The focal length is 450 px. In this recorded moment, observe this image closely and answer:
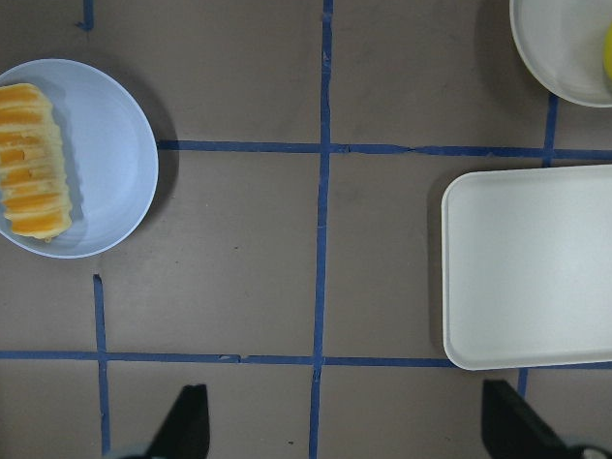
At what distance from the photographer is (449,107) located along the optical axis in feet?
1.53

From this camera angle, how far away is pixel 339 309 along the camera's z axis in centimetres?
50.4

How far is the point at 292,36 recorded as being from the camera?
0.46 meters

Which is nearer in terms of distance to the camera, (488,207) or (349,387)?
(488,207)

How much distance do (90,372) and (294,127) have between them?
14.19 inches

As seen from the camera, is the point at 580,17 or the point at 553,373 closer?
the point at 580,17

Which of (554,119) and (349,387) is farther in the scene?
(349,387)

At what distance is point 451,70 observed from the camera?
0.46 m

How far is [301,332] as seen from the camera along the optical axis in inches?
20.00

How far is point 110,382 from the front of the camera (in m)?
0.52

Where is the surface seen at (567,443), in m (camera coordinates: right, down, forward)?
(0.311, 0.254, 0.528)

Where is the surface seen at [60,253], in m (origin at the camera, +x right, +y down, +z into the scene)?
(-0.258, 0.025, 0.473)

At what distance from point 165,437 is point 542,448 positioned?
0.09m

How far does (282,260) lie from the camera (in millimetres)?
495

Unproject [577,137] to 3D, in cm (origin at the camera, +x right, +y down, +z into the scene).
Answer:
(28.7, -9.8, 47.2)

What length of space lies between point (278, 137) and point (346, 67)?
0.10 metres

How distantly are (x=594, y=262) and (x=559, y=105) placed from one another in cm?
17.6

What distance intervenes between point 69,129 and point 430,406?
1.653ft

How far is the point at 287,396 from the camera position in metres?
0.52

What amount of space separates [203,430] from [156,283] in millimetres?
382

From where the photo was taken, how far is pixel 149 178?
465 millimetres
